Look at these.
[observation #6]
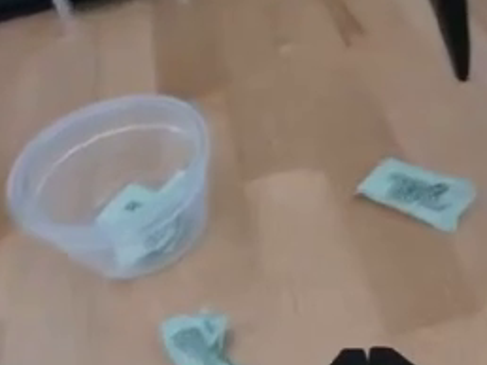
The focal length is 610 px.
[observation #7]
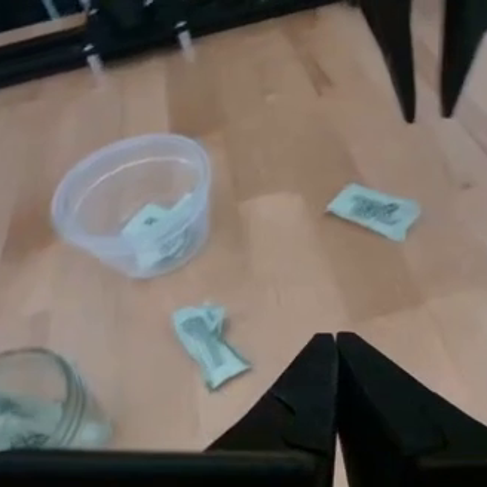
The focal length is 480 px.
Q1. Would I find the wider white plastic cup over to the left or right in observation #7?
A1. Left

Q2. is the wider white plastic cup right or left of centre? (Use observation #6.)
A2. Left

